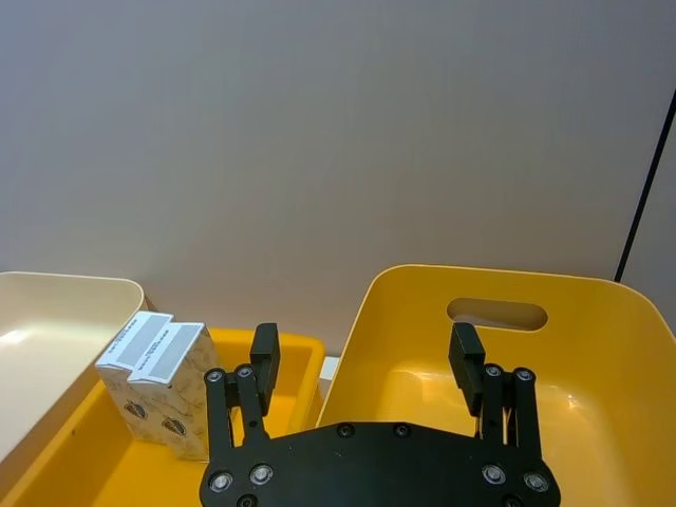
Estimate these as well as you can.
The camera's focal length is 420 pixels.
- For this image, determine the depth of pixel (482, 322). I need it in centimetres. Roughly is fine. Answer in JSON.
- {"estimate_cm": 37}
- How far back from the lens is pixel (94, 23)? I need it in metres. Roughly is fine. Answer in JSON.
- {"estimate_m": 0.30}
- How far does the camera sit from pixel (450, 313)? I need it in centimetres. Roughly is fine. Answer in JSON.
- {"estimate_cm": 37}
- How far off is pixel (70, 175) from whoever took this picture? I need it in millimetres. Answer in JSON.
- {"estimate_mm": 382}
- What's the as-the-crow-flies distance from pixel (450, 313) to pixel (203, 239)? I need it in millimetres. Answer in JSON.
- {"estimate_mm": 236}
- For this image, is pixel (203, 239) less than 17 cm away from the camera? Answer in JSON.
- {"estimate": false}
